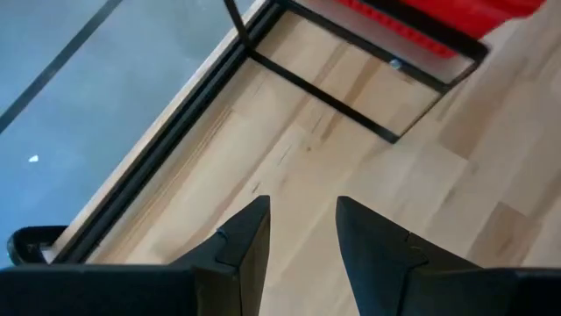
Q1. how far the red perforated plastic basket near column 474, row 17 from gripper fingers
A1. 12.0 centimeters.

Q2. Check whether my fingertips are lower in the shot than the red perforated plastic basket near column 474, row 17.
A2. Yes.

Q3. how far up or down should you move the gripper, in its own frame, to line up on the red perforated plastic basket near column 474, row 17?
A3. Up by 7.4 centimeters.

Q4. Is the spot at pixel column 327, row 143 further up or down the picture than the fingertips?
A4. Up.

